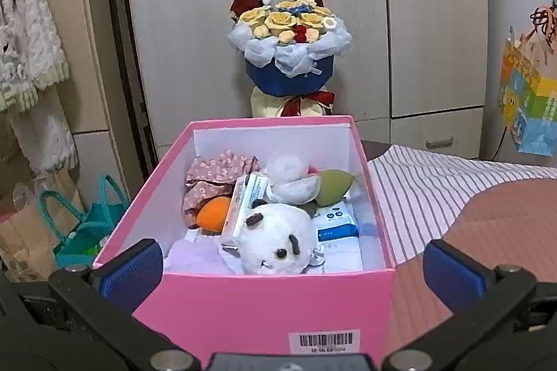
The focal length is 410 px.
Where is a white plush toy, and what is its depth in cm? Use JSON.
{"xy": [279, 235], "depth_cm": 35.8}
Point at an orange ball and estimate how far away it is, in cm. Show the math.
Position in the image: (212, 216)
Edge pixels: (207, 230), (217, 197)
Size in the image = √((217 - 207)² + (230 - 197)²) = 34 px
Actual size ≈ 3.9 cm
Distance from the camera = focal length · actual size / size in the image = 410 · 3.9 / 34 = 47.0 cm
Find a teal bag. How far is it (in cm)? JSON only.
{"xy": [79, 243], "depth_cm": 101.2}
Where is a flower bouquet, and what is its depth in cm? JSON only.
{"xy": [288, 41], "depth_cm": 82.2}
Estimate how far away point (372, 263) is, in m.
0.326
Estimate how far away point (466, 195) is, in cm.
50.6
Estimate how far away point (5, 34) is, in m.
0.859
